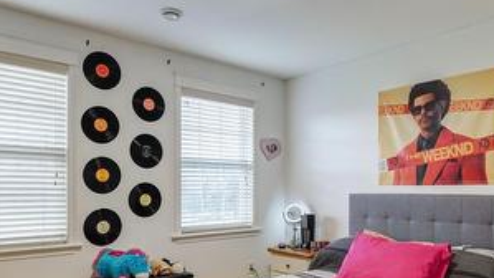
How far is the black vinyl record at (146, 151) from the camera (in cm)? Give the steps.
Opposite edges: (146, 133), (146, 169)
Real size ≈ 31.2 cm
Size in pixels = 169 - 133 = 36 px
Focal length ≈ 400 px
Distance from the camera = focal length × real size / size in pixels = 400 × 31.2 / 36 = 346.7 cm
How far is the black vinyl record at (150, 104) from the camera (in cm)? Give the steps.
Opposite edges: (148, 86), (148, 122)
Real size ≈ 31.1 cm
Size in pixels = 122 - 86 = 36 px
Distance from the camera = focal length × real size / size in pixels = 400 × 31.1 / 36 = 345.6 cm
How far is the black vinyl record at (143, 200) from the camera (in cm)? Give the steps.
Opposite edges: (145, 182), (145, 217)
Real size ≈ 31.5 cm
Size in pixels = 217 - 182 = 35 px
Distance from the camera = focal length × real size / size in pixels = 400 × 31.5 / 35 = 360.0 cm
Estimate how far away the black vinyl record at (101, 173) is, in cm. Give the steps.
Opposite edges: (82, 175), (121, 175)
Real size ≈ 32.2 cm
Size in pixels = 121 - 82 = 39 px
Distance from the camera = focal length × real size / size in pixels = 400 × 32.2 / 39 = 330.3 cm
